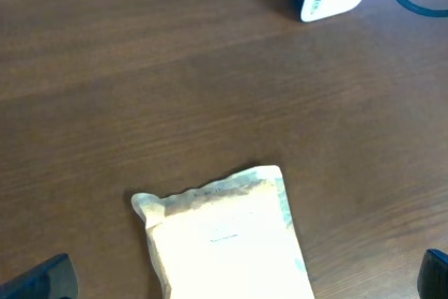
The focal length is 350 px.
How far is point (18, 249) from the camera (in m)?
0.318
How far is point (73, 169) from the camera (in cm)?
34.4
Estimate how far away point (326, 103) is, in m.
0.407
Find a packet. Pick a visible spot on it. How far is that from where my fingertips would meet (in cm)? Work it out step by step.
Where the fingertips would meet: at (246, 271), depth ~ 9.5 cm
Packet: at (224, 245), depth ~ 32.6 cm
Ahead = object depth - fingertip depth = 32.6 - 9.5 = 23.1 cm
Right of the fingertips ~ -2.4 cm
Down from the fingertips ~ 5.8 cm
Distance = sqrt(ahead**2 + right**2 + down**2) = sqrt(23.1**2 + (-2.4)**2 + 5.8**2) = 23.9 cm
